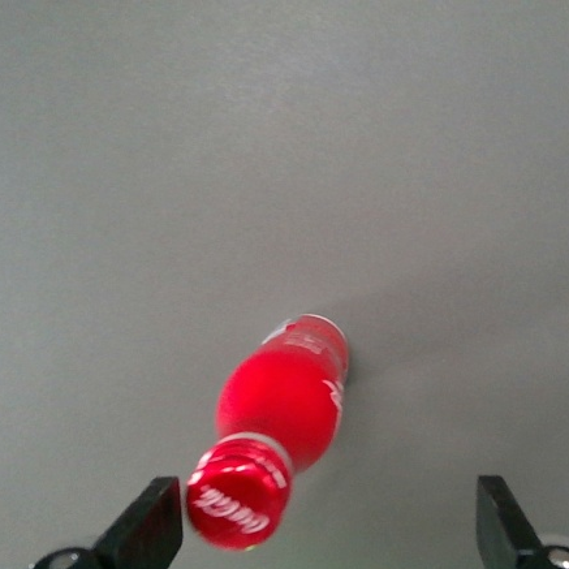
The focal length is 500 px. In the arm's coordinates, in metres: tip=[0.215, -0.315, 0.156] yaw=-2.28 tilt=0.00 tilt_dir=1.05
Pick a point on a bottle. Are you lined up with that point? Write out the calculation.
Bottle: pixel (280, 400)
Going straight down, the gripper lands at: (328, 453)
Offset right in the picture ≈ -0.015 m
Offset up in the picture ≈ 0.021 m
Picture right, in the arm's axes = (cos(yaw), sin(yaw)) = (cos(-2.28), sin(-2.28)) = (-0.651, -0.759)
Picture up, in the arm's axes = (-sin(yaw), cos(yaw)) = (0.759, -0.651)
Move = offset right * picture right + offset up * picture up = -0.015 * (-0.651, -0.759) + 0.021 * (0.759, -0.651) = (0.026, -0.002) m
Goal = tip + move = (0.215, -0.315) + (0.026, -0.002) = (0.241, -0.317) m
Distance to move = sqrt(0.026^2 + (-0.002)^2) = 0.026 m
Lined up (within 0.02 m)? 0.026 >= 0.02, so no
